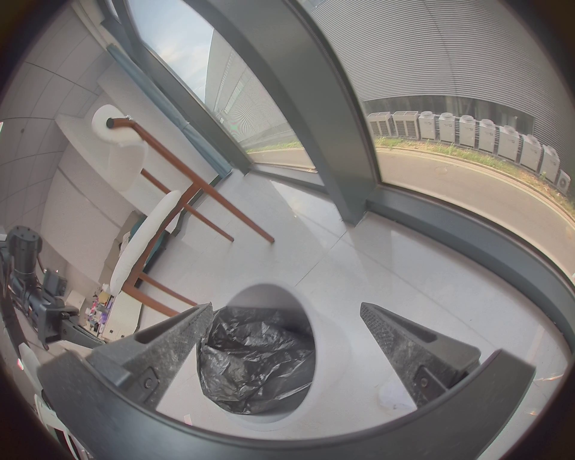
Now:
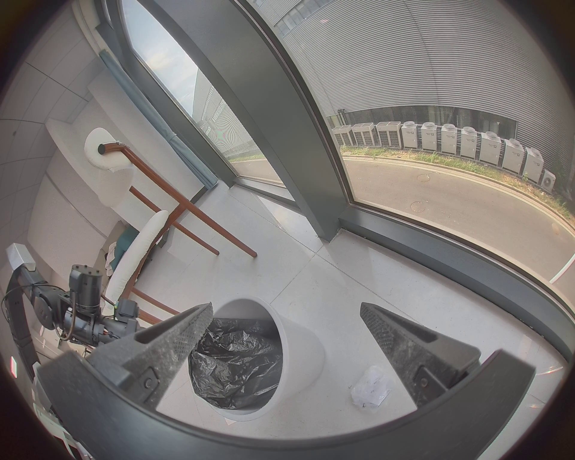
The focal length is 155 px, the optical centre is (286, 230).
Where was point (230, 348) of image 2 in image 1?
[246, 342]
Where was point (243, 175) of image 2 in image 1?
[258, 161]
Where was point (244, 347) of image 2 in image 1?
[263, 341]
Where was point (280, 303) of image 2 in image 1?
[301, 291]
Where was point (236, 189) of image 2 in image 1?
[251, 176]
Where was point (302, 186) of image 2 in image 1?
[331, 159]
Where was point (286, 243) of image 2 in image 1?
[307, 228]
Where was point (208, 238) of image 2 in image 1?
[222, 225]
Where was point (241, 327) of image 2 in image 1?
[259, 317]
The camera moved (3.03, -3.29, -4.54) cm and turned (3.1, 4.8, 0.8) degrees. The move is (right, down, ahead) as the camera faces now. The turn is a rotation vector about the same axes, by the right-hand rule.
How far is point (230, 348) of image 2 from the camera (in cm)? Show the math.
In image 1: (246, 342)
Lens distortion: too large to triangulate
Estimated depth ≈ 25.2 cm
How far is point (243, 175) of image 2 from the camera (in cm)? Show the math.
In image 1: (258, 161)
Lens distortion: small
With the camera's turn undone = (258, 161) rotated by (-3.1, -4.8, -0.8) degrees = (244, 170)
Parallax in y = 170 − 175 = -5 px, too small to triangulate
Estimated depth ≈ 145.8 cm
